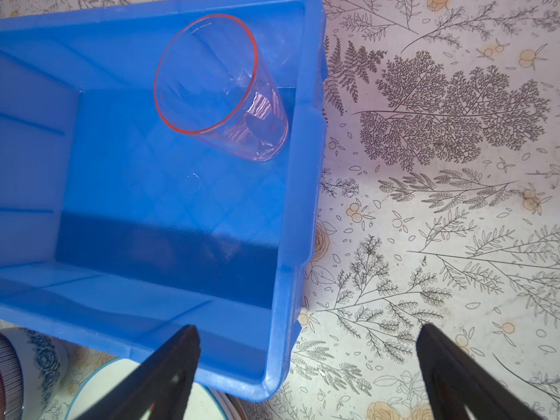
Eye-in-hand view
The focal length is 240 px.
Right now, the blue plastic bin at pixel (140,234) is 26.8 centimeters from the gripper tips.
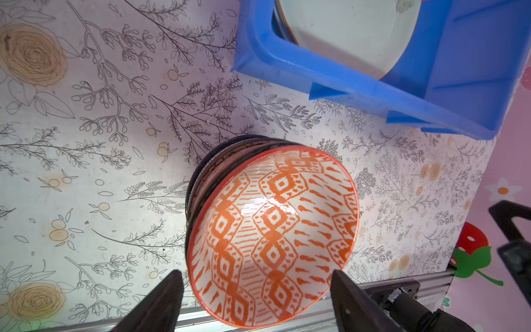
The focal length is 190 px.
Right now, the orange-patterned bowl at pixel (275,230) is 7.5 centimeters from the gripper tips.
